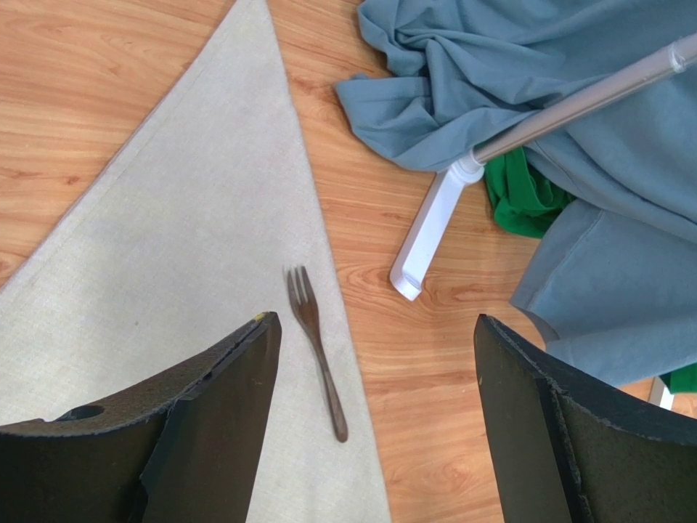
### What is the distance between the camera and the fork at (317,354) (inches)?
17.3 inches

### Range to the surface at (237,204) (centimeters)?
42.6 centimeters

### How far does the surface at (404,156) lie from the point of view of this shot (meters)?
0.496 meters

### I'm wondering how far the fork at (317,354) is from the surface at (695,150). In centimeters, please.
35.9 centimeters

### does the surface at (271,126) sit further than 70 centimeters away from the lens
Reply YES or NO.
NO

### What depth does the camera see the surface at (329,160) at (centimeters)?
48.3 centimeters

